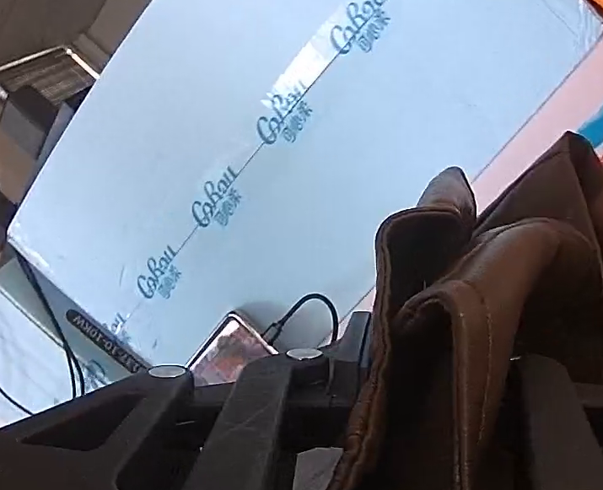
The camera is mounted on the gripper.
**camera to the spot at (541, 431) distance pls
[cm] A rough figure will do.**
about 7 cm

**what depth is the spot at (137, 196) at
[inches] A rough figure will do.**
about 19 in

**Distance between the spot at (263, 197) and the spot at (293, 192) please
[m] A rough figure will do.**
about 0.02 m

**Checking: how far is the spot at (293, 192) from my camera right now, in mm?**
about 470 mm

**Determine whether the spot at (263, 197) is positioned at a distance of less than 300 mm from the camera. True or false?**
false

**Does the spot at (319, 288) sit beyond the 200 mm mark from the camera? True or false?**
true

